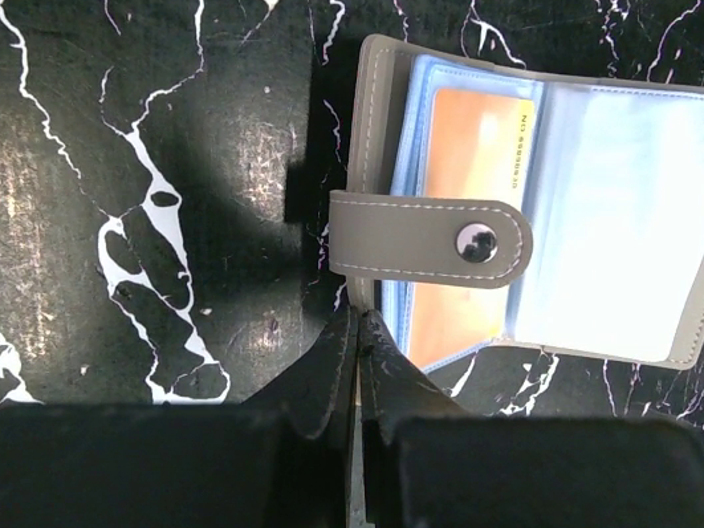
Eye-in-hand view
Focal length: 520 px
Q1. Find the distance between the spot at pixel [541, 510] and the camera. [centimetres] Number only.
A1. 3.0

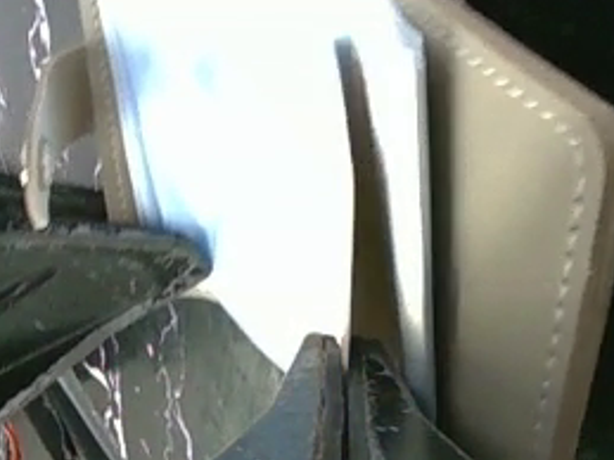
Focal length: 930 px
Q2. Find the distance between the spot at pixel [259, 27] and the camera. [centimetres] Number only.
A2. 17.1

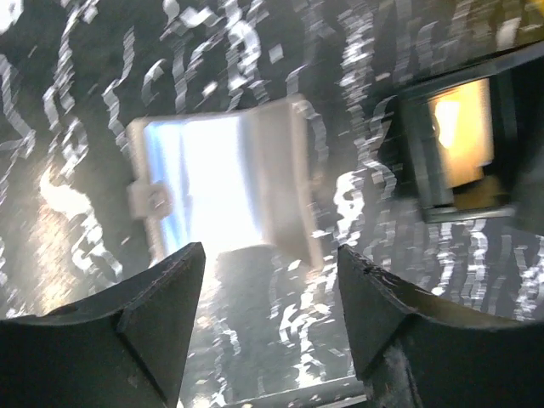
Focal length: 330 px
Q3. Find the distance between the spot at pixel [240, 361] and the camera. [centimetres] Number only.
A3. 28.2

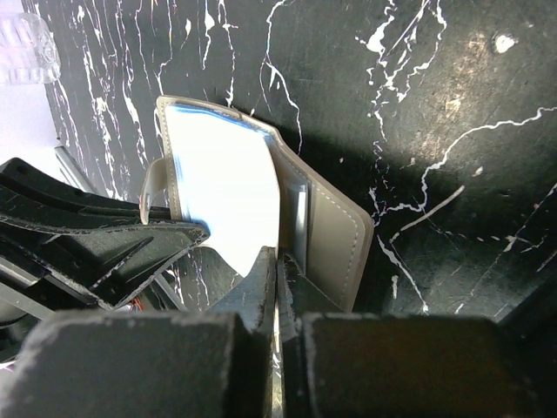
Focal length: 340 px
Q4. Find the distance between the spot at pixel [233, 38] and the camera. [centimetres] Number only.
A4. 15.9

